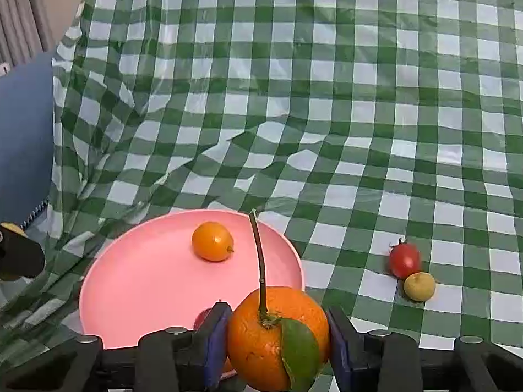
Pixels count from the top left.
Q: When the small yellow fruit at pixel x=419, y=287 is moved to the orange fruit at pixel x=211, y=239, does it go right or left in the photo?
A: left
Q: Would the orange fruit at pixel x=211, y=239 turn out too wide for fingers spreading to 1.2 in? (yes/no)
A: Yes.
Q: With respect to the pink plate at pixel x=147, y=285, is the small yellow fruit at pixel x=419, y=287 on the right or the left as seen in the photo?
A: right
